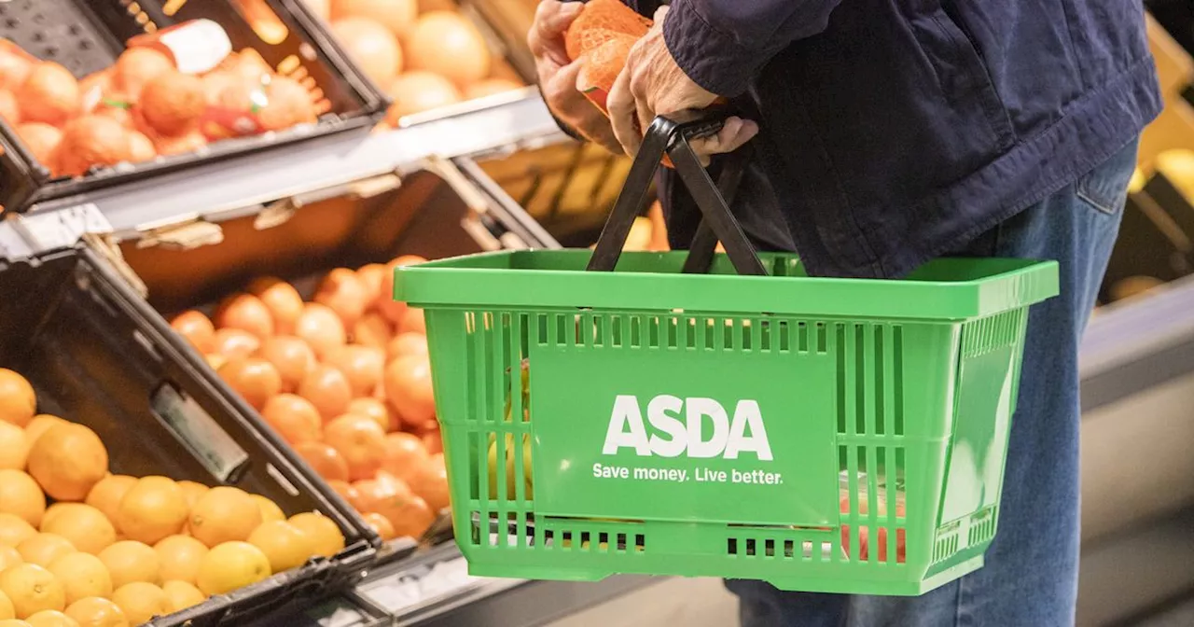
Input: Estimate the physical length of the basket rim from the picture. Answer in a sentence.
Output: The longest visible dimension of the basket rim is 1.3 ft.
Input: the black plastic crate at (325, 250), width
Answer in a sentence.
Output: The true width of the black plastic crate at (325, 250) is 1.3 ft.
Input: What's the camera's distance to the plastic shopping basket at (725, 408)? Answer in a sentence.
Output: The distance from the camera to the plastic shopping basket at (725, 408) comes out to 4.2 ft.
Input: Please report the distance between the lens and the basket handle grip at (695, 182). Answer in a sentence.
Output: Seen from the camera, the basket handle grip at (695, 182) lies at a depth of 4.2 ft.
